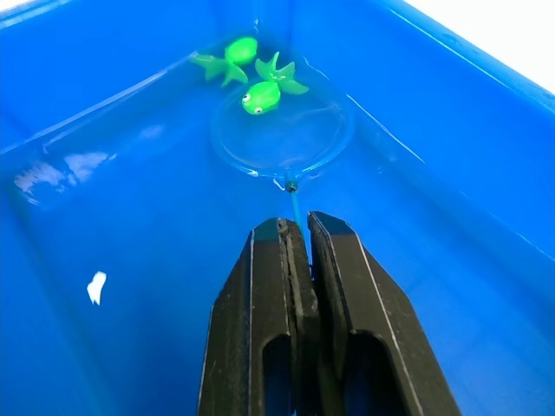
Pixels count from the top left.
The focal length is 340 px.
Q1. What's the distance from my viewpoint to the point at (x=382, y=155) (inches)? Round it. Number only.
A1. 6

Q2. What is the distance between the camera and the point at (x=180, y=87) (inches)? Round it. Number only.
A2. 7

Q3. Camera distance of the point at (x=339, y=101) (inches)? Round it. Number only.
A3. 7

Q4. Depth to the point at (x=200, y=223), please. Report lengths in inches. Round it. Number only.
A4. 6

